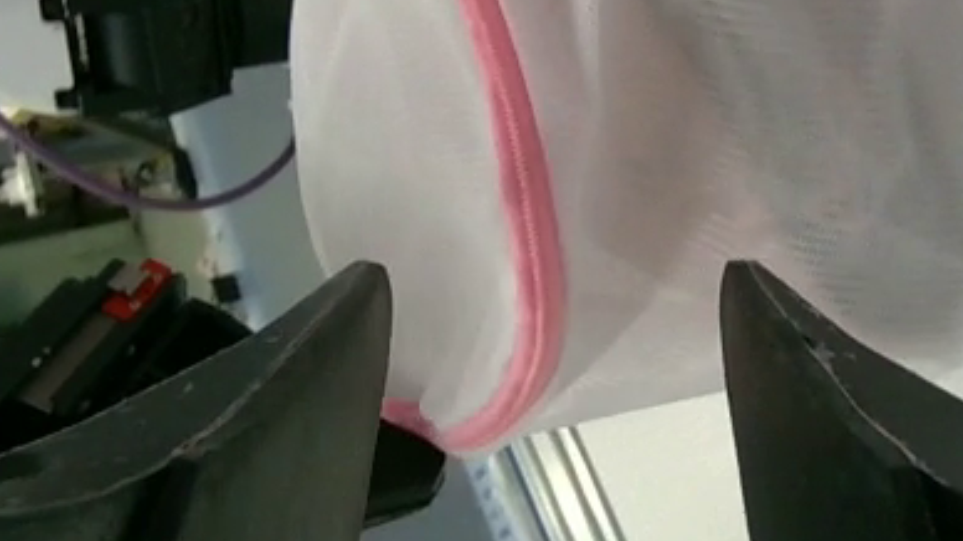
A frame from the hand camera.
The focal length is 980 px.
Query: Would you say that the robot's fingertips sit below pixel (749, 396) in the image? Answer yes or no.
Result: no
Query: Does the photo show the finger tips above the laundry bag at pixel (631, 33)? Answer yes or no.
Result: no
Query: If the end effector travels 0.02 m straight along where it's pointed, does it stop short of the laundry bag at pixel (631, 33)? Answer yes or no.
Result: yes
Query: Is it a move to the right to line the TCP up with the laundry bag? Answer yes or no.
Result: yes
